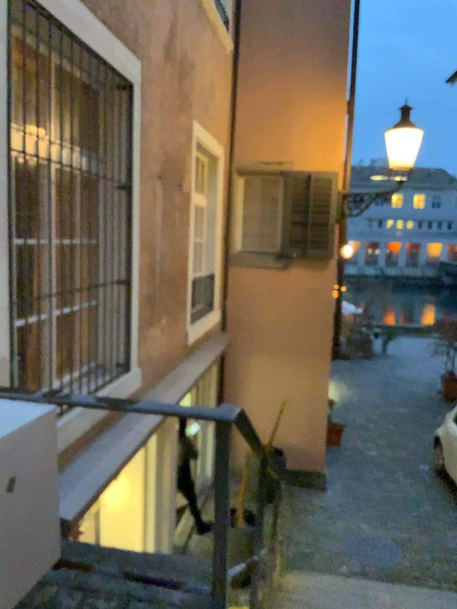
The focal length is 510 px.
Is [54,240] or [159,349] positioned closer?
[54,240]

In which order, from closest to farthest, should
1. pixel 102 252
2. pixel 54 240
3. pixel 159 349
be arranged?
pixel 54 240
pixel 102 252
pixel 159 349

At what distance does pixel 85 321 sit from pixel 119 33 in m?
1.91

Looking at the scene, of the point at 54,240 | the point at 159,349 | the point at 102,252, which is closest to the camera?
the point at 54,240

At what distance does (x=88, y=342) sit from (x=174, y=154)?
229cm

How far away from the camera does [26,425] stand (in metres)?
1.13

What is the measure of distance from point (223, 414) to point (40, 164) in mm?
1883

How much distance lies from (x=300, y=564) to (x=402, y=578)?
799mm

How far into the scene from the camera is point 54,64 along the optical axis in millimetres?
2645

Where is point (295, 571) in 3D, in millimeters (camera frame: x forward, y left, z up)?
(4148, -545, -2204)

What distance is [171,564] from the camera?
6.63ft

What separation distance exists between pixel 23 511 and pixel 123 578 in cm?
105

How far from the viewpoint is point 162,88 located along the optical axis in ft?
14.3

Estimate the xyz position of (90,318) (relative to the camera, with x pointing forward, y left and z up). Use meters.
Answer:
(3.27, 0.87, -0.13)

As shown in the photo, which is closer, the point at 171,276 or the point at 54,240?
the point at 54,240

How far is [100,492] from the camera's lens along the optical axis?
281 cm

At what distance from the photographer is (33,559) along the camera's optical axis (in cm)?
118

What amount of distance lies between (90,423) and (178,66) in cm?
326

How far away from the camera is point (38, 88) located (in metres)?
2.50

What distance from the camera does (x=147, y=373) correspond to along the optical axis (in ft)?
14.7

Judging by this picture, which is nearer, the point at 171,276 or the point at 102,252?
the point at 102,252

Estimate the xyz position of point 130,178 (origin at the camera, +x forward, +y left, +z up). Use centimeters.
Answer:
(381, 72, 89)

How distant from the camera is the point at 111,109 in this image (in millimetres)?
3451
